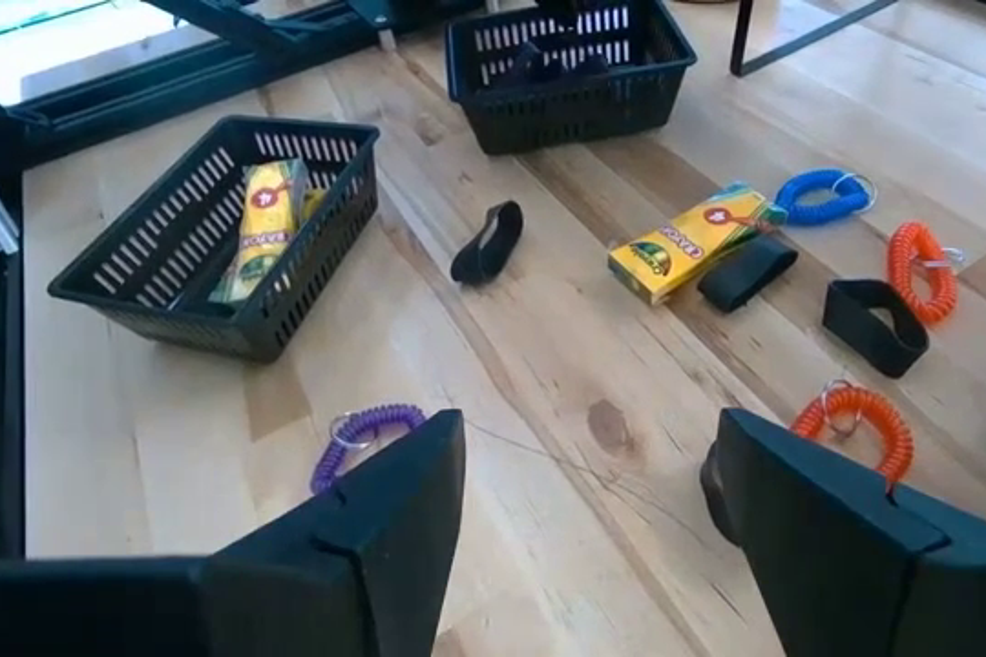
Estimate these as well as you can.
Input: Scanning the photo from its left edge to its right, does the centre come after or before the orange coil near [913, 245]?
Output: before
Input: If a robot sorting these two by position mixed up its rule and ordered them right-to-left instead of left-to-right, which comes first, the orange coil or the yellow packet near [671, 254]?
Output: the orange coil
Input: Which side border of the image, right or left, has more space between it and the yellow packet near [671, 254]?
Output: left
